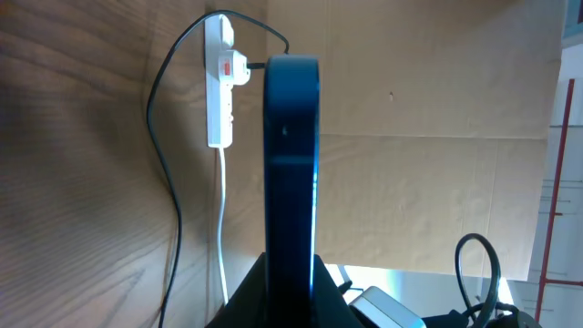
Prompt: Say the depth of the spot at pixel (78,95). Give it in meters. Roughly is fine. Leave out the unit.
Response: 0.23

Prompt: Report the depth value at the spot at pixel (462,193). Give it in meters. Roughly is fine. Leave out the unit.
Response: 0.85

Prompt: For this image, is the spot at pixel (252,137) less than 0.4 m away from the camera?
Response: no

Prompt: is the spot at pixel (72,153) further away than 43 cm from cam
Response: no

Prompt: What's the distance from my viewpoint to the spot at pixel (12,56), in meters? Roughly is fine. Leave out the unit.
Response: 0.18

